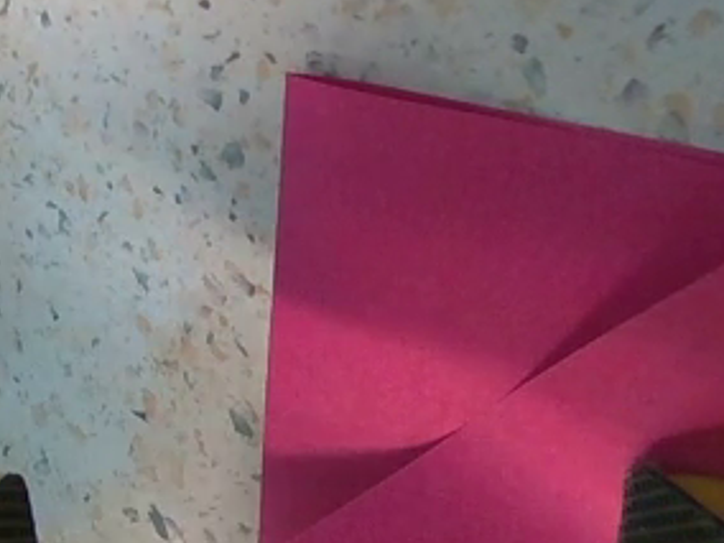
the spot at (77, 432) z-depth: 15.4 centimetres
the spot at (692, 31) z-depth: 8.3 centimetres
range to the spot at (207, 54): 11.7 centimetres
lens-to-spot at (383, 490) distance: 11.3 centimetres
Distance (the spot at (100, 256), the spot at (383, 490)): 5.4 centimetres
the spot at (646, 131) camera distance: 8.8 centimetres
